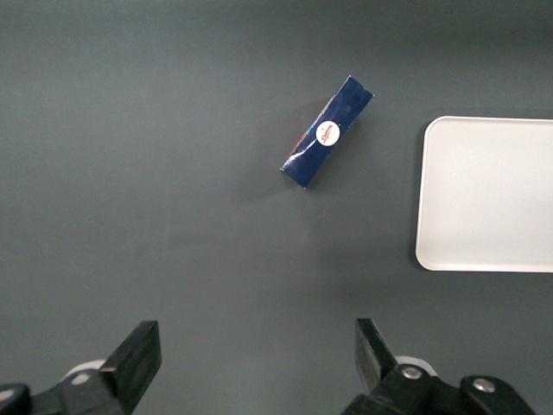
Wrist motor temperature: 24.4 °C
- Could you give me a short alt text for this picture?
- Blue package and white tray before a gripper
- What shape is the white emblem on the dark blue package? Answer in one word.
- Round
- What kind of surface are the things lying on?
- A plain, dark grey surface
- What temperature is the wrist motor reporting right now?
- The wrist motor is reporting 24.4 °C.
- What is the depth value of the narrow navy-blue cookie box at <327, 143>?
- approximately 44.7 cm
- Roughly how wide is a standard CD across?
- A standard CD is about 12 centimetres across.
